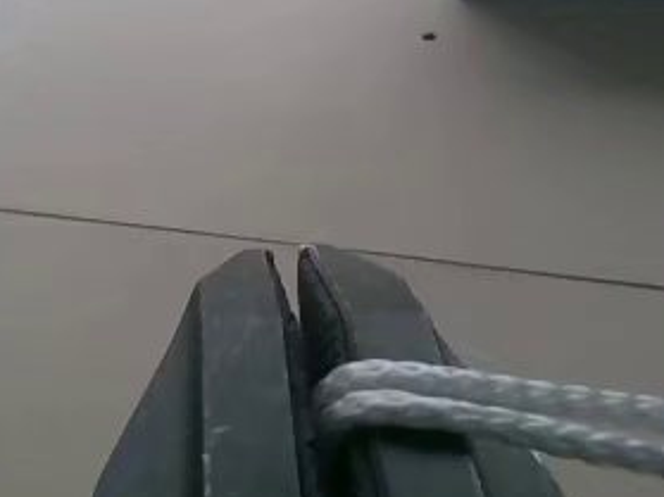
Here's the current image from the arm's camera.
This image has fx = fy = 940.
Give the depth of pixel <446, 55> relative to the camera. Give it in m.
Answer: 0.287 m
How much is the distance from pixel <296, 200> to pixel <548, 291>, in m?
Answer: 0.061 m
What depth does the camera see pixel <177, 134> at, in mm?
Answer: 246 mm
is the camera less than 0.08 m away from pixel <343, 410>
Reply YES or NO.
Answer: YES
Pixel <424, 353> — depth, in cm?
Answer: 7.3 cm
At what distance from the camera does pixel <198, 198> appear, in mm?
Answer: 228 mm
